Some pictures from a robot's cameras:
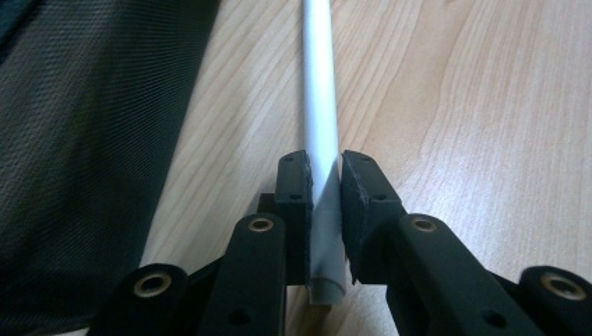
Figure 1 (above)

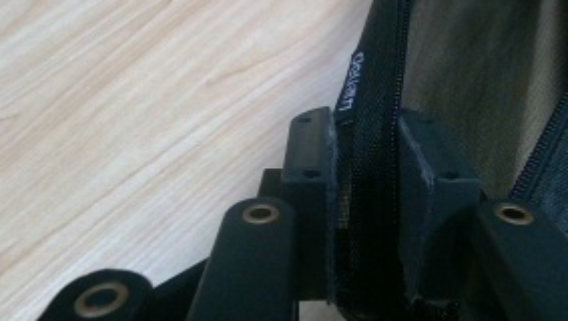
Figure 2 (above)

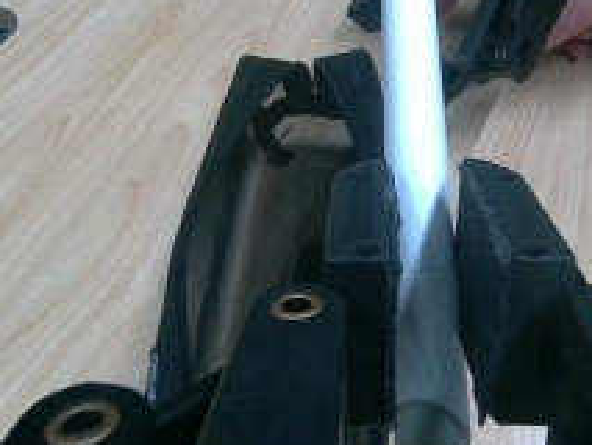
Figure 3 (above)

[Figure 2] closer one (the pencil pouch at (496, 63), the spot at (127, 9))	The pencil pouch at (496, 63)
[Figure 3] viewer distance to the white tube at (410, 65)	14.4 centimeters
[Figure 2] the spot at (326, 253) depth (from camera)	8.3 centimeters
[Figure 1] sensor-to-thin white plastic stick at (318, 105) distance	10.3 centimeters
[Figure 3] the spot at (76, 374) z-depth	26.0 centimeters
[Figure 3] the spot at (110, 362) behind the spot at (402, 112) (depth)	13.0 centimeters
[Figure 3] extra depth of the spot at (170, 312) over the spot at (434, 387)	10.7 centimeters
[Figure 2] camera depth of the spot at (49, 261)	17.3 centimeters
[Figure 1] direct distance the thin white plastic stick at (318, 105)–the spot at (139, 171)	6.5 centimeters
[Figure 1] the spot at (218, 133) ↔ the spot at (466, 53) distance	12.2 centimeters
